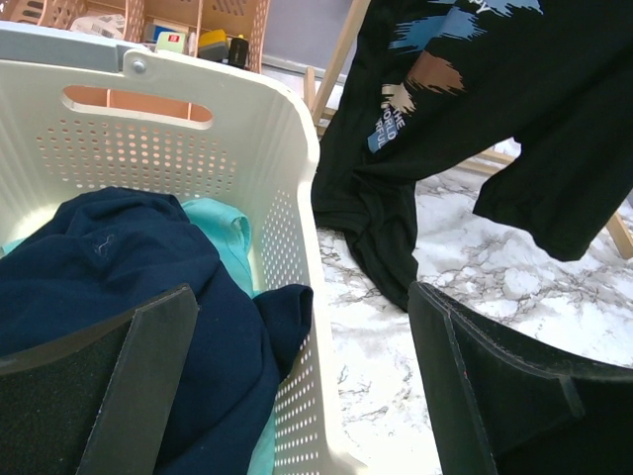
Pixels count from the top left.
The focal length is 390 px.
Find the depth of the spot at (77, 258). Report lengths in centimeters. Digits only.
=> 23.4
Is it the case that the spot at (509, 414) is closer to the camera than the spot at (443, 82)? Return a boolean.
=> True
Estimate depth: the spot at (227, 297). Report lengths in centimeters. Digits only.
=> 24.6
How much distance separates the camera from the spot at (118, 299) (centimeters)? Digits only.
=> 22.2
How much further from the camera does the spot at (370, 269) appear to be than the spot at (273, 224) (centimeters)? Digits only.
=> 11.2
